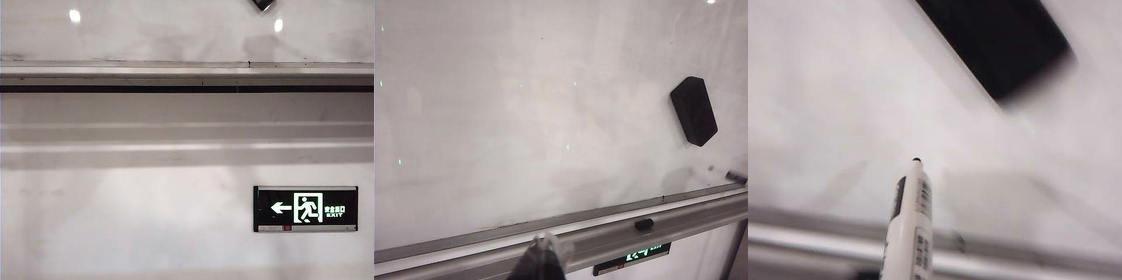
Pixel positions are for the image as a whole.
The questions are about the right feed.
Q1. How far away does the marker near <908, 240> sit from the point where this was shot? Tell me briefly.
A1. About 108 millimetres from the camera.

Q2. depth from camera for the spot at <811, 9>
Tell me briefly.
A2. Roughly 240 millimetres from the viewpoint.

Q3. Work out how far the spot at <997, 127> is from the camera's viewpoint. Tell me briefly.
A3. 250 millimetres from the camera.

